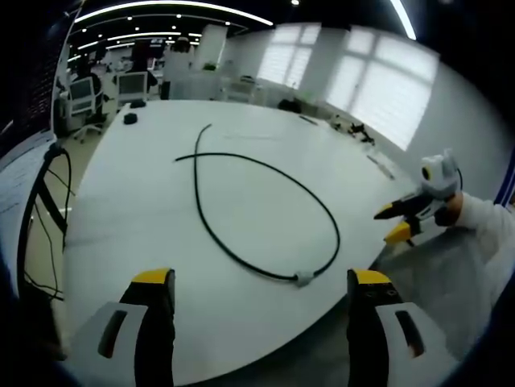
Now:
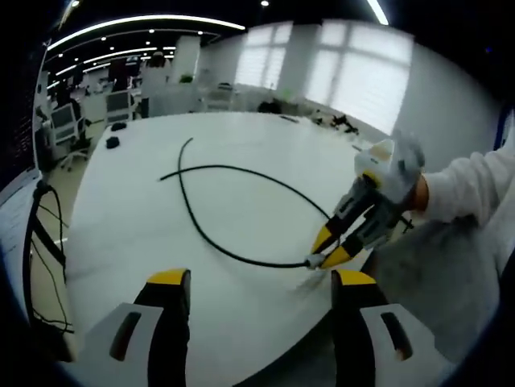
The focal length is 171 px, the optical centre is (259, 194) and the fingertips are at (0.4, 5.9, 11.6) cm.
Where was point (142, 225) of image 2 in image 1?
[149, 203]
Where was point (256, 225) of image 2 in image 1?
[264, 219]
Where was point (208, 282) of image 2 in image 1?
[203, 271]
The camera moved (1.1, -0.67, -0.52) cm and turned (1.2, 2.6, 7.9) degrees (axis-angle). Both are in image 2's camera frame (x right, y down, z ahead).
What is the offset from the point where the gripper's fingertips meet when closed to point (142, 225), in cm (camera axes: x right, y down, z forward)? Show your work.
Same point in image 1: (149, 203)
Lens distortion: too large to triangulate
Depth ≈ 26.3 cm
Right of the camera ≈ -22.0 cm
Down from the camera ≈ 5.8 cm
Offset = (right, down, depth) - fingertips = (-22.0, 5.8, 26.3) - (0.4, 5.9, 11.6) = (-22.4, -0.1, 14.7) cm
Between the fingers? no
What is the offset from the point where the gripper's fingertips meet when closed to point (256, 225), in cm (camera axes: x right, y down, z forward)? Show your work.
Same point in image 1: (264, 219)
Lens distortion: small
With the camera's turn undone = (264, 219) rotated by (-1.2, -2.6, -7.9) degrees = (260, 222)
Disparity in x = 260 - 256 = 4 px, too small to triangulate
Depth ≈ 33.1 cm
Right of the camera = (x - centre x) × depth / focal length = (256 - 259) × 33.1 / 171 = -0.6 cm
Down from the camera = (y - centre y) × depth / focal length = (225 - 194) × 33.1 / 171 = 6.0 cm
Offset = (right, down, depth) - fingertips = (-0.6, 6.0, 33.1) - (0.4, 5.9, 11.6) = (-1.0, 0.1, 21.5) cm
Between the fingers? no
